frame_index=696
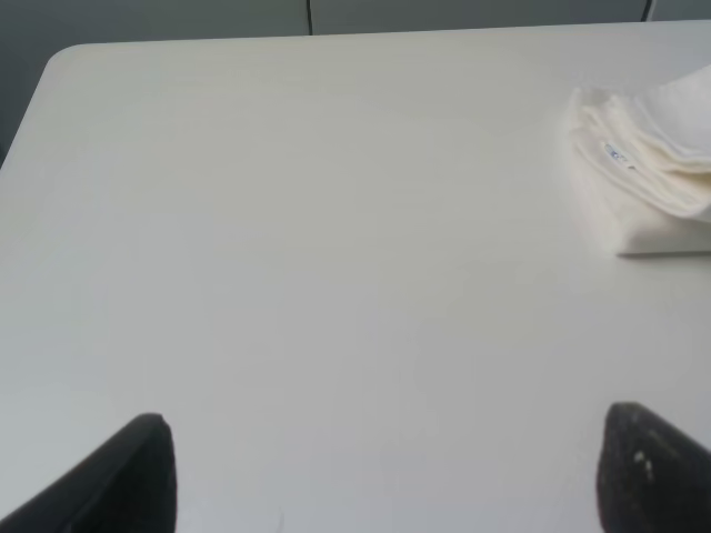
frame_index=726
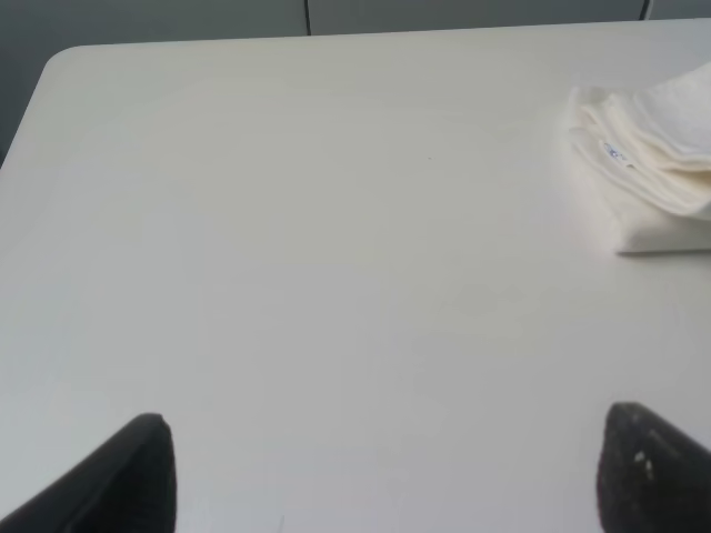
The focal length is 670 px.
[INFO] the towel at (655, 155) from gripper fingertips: 17 in
